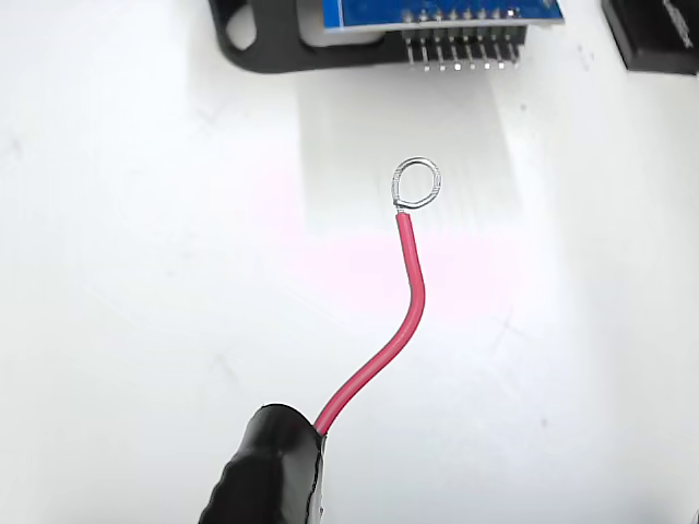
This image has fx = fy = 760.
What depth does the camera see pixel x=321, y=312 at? 289 millimeters
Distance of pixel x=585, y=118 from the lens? 330 millimeters
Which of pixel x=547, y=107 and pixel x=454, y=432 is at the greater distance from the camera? pixel x=547, y=107
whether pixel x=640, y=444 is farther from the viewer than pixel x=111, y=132 no
